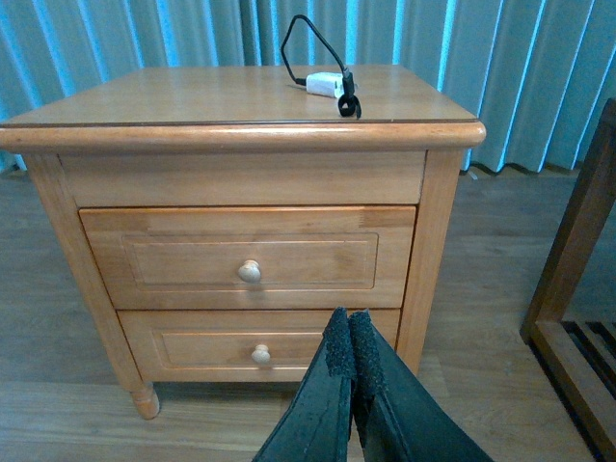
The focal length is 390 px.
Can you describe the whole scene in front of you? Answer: A light wooden cabinet with two round knobs on its front stands on a greyish wood-look floor, with a blue curtain behind it. A small white object and a black cable-like piece are on its top. My dark gripper reaches in from the bottom of the view, and part of another dark-framed piece is at the right edge.
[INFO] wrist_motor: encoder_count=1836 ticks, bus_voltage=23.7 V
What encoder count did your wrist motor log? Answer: 1836 ticks
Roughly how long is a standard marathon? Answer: About 42.2 kilometres
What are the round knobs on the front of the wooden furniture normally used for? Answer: They are normally gripped to pull the drawers open.
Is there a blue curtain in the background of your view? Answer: Yes, a blue curtain hangs in the background.
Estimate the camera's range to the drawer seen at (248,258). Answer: Its depth is about 43.9 centimetres.
